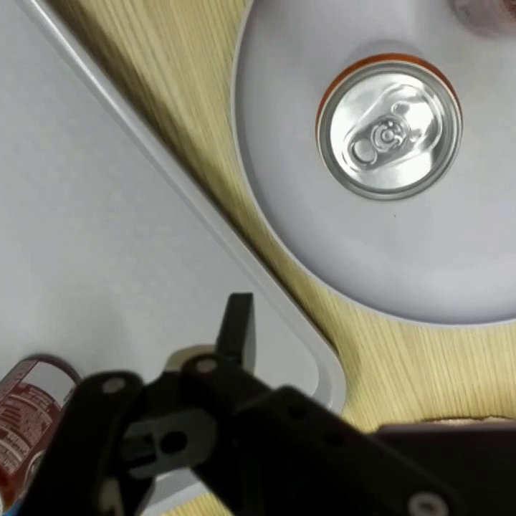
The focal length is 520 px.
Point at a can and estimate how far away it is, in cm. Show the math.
Position in the image: (389, 108)
Opposite edges: (315, 126), (461, 126)
Apparent size = 461 - 315 = 146 px
True size ≈ 5.5 cm
Depth = focal length × true size / apparent size = 520 × 5.5 / 146 = 19.6 cm
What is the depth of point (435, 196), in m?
0.314
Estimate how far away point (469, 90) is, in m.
0.288
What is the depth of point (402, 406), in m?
0.385
